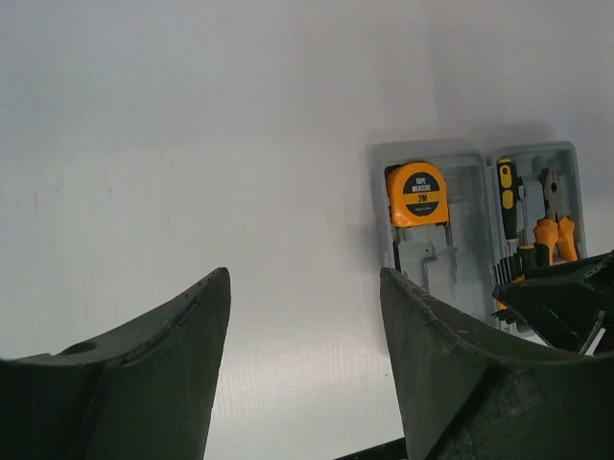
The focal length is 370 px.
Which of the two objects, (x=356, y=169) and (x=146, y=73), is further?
(x=356, y=169)

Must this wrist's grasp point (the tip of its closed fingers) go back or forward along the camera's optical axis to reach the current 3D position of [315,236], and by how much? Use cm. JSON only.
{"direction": "forward", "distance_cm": 18.8}

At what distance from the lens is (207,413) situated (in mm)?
115

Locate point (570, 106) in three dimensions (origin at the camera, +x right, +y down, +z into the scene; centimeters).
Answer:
(30.8, -14.6, 43.6)

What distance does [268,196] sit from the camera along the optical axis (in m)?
0.32

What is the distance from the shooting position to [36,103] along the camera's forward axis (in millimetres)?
269

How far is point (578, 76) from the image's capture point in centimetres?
44.0

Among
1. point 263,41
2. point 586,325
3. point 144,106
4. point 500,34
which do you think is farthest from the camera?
point 500,34

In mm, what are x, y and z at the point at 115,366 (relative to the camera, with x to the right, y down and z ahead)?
(-32, 23, 62)

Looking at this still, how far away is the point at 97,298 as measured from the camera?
0.28 m

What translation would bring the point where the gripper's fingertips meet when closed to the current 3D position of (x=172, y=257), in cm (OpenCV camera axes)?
(-10.8, 0.3, 15.0)

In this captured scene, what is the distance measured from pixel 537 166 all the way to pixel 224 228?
1.127 ft

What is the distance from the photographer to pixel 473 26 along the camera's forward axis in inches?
15.39

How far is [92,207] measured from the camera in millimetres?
281

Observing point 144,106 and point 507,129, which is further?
point 507,129

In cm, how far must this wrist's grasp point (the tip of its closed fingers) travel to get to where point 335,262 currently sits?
19.7

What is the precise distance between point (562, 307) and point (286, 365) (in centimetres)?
22.4

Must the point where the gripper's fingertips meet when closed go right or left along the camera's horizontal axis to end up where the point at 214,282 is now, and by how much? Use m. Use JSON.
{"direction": "left", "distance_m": 0.030}

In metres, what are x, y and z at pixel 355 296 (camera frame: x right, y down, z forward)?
(0.043, 0.062, 0.351)

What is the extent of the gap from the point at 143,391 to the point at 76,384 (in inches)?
0.88

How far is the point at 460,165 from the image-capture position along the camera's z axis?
0.36 meters

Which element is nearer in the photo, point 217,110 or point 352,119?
point 217,110

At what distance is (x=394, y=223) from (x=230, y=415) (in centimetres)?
22.0

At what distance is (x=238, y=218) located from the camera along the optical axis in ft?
1.04

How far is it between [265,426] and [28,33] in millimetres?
359

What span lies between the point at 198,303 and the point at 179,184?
0.708 feet

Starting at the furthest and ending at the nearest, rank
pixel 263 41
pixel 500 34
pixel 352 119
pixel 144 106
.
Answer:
pixel 500 34
pixel 352 119
pixel 263 41
pixel 144 106
